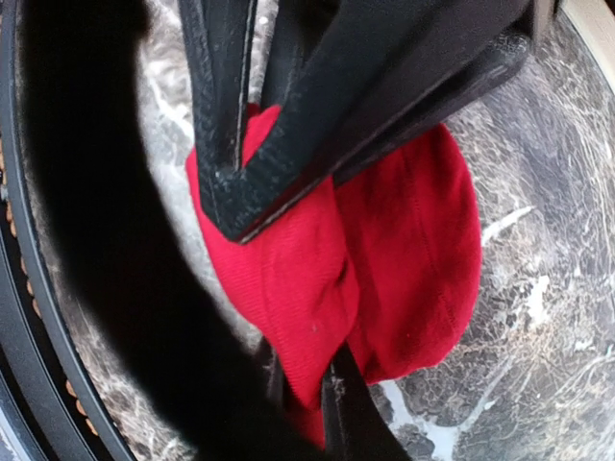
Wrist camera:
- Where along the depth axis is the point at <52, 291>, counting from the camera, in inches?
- 3.7 in
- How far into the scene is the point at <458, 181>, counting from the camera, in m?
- 0.094 m
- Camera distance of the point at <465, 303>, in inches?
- 3.6 in
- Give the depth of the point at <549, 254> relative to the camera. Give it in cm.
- 10.9 cm
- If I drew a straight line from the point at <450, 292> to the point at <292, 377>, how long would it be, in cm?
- 5.6 cm
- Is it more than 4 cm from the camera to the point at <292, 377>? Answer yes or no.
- yes
